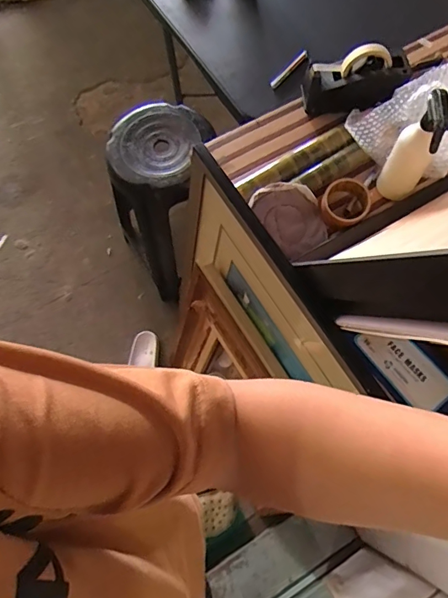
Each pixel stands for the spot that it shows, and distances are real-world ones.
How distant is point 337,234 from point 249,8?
71.6cm

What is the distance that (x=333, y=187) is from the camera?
0.816 metres

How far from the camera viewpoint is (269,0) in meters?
1.038

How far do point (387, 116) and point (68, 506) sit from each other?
2.539 feet

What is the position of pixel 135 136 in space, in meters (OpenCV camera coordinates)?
(-0.229, -0.422, 1.134)

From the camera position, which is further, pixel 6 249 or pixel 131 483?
pixel 6 249

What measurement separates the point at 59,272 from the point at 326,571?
51.40 inches

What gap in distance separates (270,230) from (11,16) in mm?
2077

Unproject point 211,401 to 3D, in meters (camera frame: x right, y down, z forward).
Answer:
(-0.008, 0.061, 0.272)

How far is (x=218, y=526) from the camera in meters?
1.312

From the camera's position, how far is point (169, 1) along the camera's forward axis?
1.136 m

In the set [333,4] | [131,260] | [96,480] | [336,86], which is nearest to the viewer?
[96,480]

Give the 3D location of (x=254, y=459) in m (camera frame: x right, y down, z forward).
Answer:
(0.018, 0.096, 0.272)

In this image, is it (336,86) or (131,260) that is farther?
(131,260)

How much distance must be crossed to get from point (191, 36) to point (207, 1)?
4.09 inches

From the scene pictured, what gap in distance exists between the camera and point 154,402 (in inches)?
9.83

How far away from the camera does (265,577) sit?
4.088 ft

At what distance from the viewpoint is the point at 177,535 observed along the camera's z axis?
52.8cm

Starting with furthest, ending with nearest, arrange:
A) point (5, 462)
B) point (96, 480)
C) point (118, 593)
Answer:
point (118, 593) > point (96, 480) > point (5, 462)

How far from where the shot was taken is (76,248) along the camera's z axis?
5.422 feet

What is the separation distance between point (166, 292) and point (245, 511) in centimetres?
72.9

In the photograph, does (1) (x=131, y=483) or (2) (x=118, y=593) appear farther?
(2) (x=118, y=593)

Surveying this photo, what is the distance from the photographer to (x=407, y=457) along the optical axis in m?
0.227
